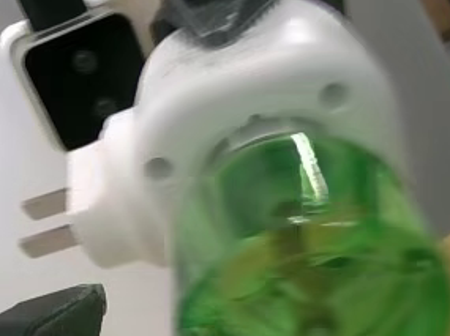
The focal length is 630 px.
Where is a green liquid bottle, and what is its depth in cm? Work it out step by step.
Position in the image: (316, 300)
Endpoints: (176, 317), (428, 236)
Size in pixels = sqrt((428 - 176)^2 + (317 - 236)^2) = 265 px
True size ≈ 4.4 cm
Depth = focal length * true size / size in pixels = 630 * 4.4 / 265 = 10.5 cm
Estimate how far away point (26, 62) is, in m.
0.200
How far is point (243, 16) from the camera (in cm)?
12.9
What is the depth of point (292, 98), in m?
0.117
